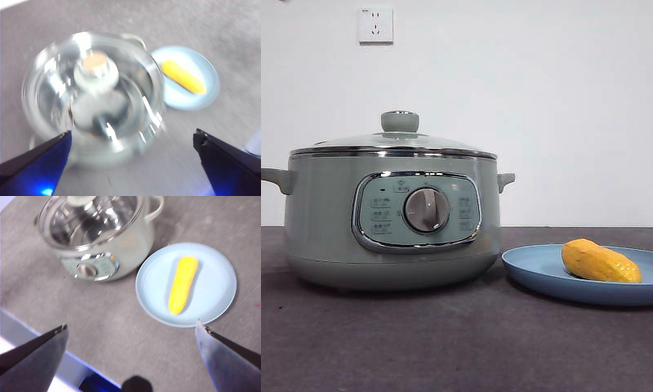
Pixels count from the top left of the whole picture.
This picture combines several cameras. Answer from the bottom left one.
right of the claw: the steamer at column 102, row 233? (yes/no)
No
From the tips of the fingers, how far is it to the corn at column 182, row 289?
25.1 centimetres
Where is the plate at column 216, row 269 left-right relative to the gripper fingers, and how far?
Right by 17.9 centimetres
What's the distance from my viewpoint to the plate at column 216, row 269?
39.9 centimetres
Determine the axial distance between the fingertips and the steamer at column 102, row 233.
40.6 centimetres
